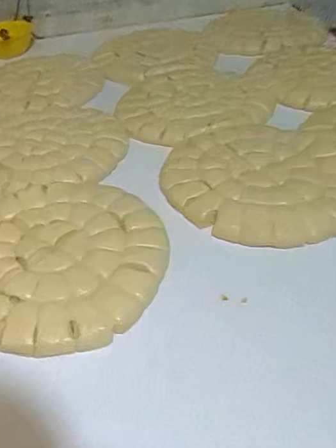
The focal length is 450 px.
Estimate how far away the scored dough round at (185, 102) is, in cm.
98.2
